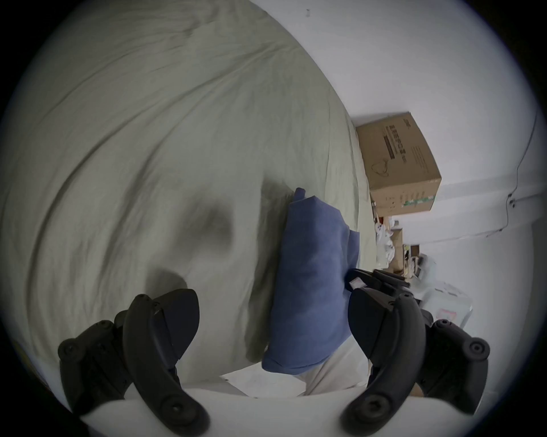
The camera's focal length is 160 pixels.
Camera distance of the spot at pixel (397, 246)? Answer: approximately 1514 mm
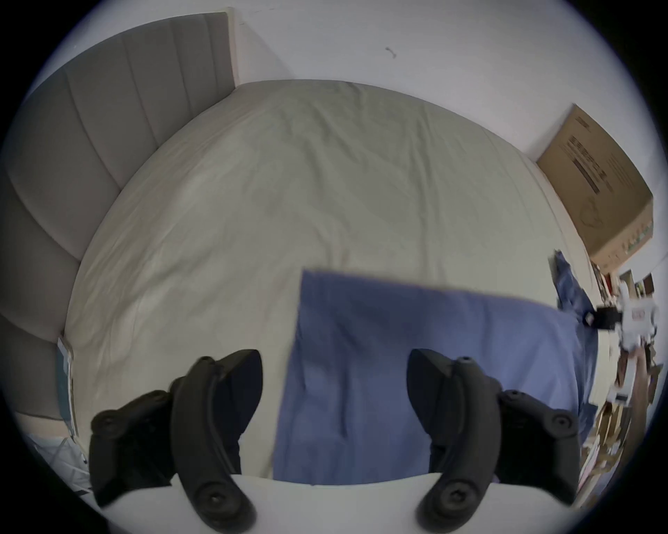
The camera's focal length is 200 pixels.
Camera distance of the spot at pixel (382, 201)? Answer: approximately 231 mm
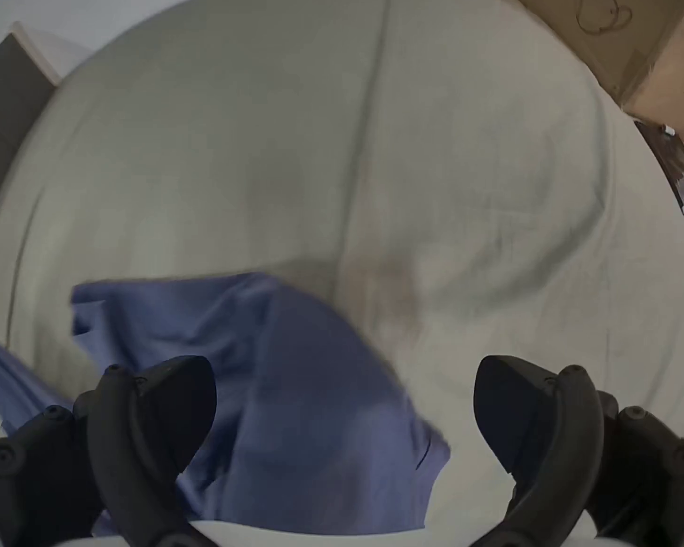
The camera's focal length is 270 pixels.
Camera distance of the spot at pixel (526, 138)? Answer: approximately 174 mm
